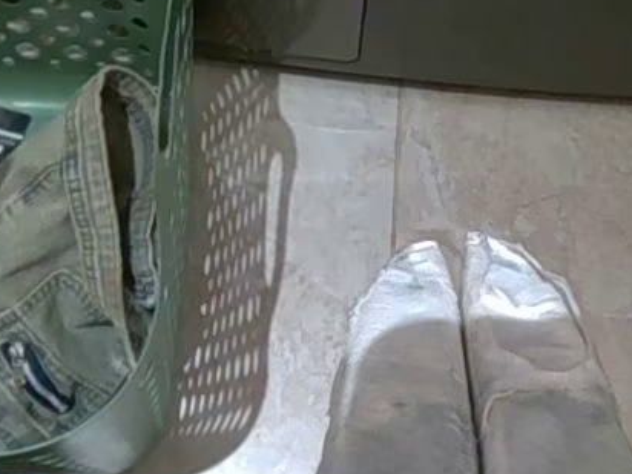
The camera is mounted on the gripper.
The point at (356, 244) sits 79 cm from the camera.
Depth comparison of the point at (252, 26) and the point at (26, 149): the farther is the point at (252, 26).
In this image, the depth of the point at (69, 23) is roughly 76 cm.
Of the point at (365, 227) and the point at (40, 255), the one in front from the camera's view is the point at (40, 255).
